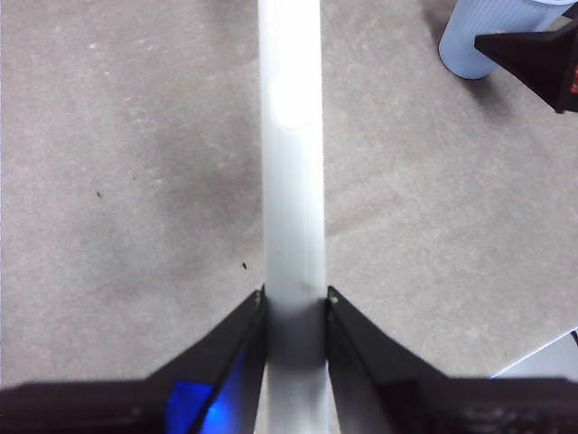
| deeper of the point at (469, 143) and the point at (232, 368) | The point at (469, 143). |
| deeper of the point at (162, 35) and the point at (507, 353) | The point at (162, 35). |
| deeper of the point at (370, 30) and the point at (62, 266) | The point at (370, 30). |
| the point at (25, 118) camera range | 332 mm. |
